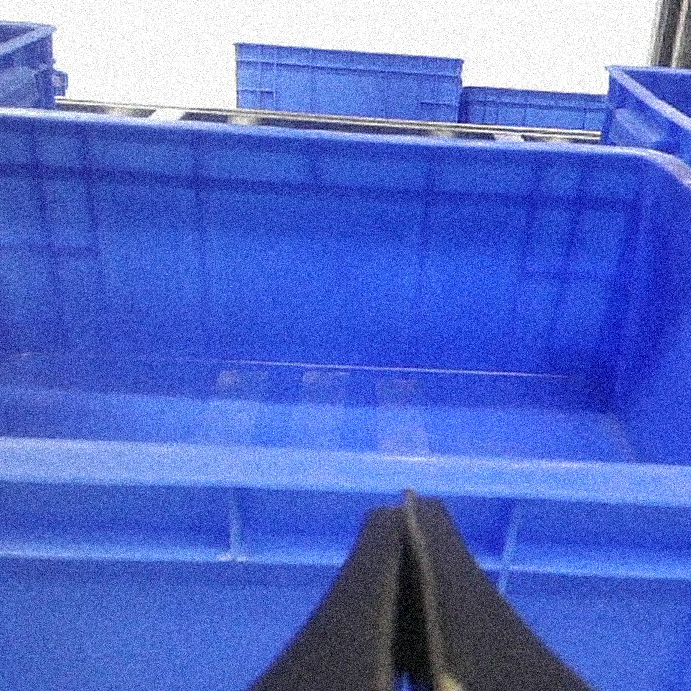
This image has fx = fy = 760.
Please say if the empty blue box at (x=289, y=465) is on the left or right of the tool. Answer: left
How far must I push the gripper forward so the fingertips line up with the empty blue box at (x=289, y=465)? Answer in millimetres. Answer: 60
